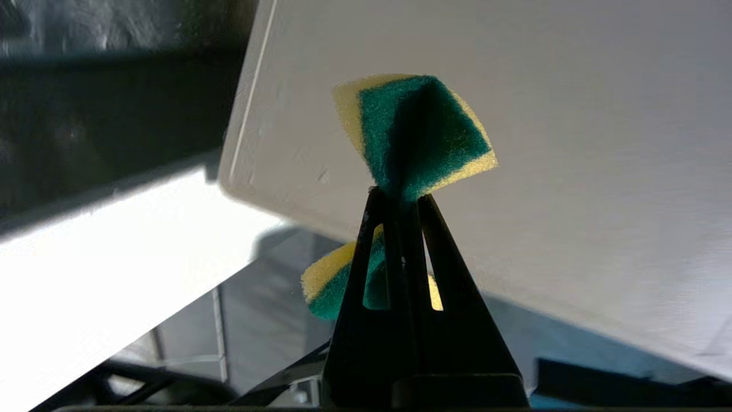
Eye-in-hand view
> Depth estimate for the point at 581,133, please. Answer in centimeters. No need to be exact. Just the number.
19
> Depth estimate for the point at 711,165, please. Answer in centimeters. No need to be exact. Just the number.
18
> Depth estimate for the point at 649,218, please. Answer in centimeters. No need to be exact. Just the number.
19
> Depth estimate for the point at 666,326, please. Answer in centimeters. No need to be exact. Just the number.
21
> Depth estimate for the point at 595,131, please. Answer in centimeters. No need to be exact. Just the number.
19
